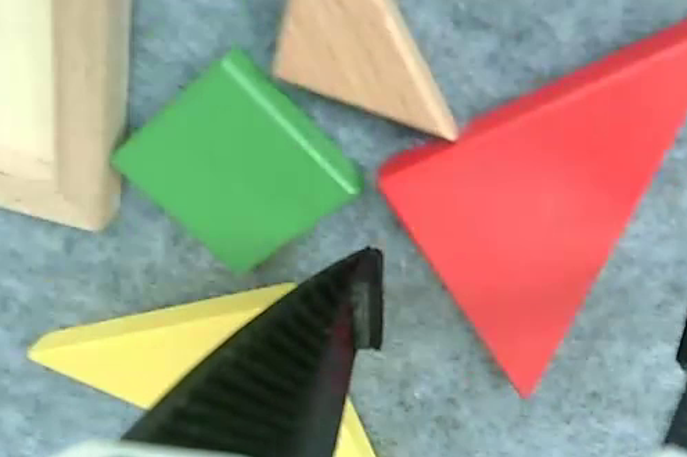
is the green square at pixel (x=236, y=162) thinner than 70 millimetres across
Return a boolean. True
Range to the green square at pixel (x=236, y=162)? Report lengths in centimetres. 11.9 centimetres.
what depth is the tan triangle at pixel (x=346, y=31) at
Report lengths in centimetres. 10.5 centimetres.
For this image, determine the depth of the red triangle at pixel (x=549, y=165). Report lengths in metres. 0.115 metres.
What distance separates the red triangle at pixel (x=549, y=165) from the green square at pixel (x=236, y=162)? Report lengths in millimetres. 59 millimetres.
